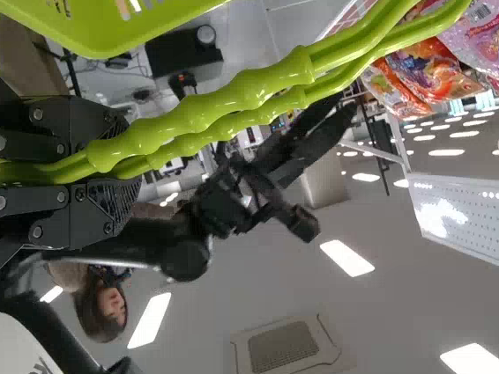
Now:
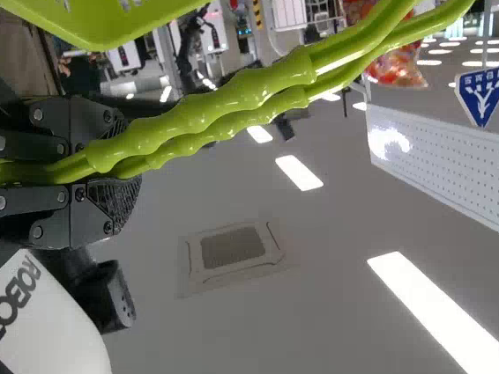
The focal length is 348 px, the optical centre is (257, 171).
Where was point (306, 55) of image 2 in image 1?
moved
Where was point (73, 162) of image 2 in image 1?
on the gripper
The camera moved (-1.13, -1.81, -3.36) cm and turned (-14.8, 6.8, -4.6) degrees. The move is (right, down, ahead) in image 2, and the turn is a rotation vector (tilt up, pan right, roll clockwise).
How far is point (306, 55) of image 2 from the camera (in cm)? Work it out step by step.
In image 1: it moved, so can't triangulate
Estimated depth ≈ 11.5 cm
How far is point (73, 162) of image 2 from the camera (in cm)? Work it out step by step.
In image 1: it moves with the camera, so can't triangulate
Estimated depth ≈ 14.3 cm
